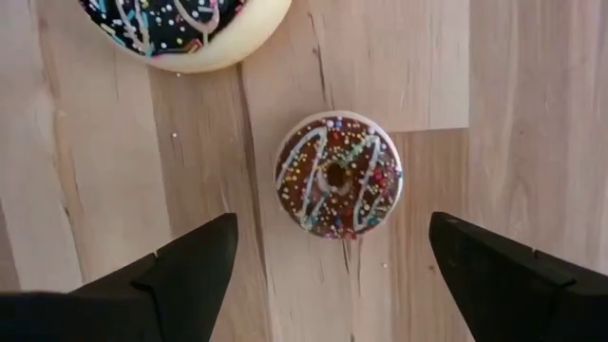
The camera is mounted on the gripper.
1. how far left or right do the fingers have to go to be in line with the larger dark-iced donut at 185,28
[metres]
left 0.050 metres
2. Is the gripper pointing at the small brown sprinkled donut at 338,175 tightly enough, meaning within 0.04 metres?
yes
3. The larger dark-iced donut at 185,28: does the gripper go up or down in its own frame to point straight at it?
up
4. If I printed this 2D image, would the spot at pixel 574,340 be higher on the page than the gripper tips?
no
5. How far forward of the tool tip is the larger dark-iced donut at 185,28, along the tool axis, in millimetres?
11 millimetres
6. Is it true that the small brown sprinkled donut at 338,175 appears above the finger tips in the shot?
yes
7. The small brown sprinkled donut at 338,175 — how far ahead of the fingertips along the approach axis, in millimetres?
6 millimetres
